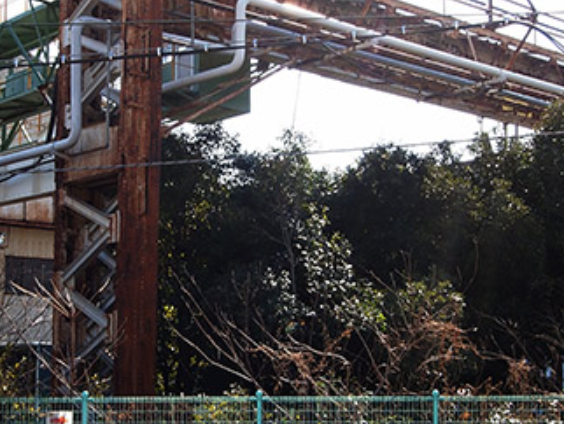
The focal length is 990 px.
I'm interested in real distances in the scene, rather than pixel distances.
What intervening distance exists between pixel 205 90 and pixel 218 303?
4795 millimetres

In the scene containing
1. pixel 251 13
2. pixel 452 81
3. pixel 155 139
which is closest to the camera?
pixel 155 139

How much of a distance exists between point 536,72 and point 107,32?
39.2 feet

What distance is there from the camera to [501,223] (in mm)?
21236

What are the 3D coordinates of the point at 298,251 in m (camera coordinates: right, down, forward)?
(0.36, 0.89, 22.38)

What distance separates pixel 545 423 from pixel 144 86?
305 inches

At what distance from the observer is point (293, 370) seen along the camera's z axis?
18.9 meters

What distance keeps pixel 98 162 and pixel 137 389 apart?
12.5ft

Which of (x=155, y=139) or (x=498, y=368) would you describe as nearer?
(x=155, y=139)

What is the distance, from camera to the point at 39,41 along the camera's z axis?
76.8 feet

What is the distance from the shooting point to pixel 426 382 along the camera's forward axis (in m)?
16.5

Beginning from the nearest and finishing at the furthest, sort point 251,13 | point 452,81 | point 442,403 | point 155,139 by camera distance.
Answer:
point 442,403 → point 155,139 → point 251,13 → point 452,81

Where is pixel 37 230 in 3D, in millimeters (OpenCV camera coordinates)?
(-7109, 533, 28306)

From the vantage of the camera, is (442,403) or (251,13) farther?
(251,13)

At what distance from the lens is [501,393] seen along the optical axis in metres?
18.5

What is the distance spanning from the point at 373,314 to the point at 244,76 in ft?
17.8

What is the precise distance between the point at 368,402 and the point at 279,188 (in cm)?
1134

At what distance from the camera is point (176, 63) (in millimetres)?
20085

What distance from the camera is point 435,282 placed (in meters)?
20.0

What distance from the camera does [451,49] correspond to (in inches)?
869

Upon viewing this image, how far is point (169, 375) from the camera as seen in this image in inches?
856

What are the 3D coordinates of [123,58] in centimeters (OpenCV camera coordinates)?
(-248, -240, 1532)
